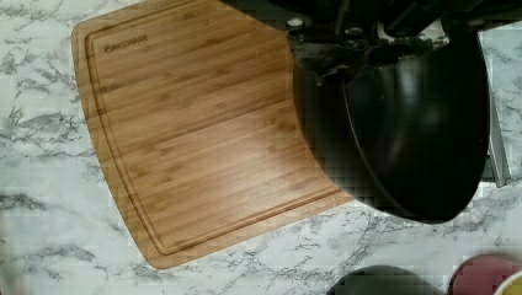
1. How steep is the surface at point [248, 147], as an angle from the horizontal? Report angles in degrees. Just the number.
1
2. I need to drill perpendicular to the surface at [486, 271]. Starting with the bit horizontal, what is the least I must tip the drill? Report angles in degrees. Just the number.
0
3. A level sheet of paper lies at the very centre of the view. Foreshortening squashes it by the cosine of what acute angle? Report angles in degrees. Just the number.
3
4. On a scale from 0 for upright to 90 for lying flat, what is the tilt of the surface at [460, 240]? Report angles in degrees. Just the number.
90
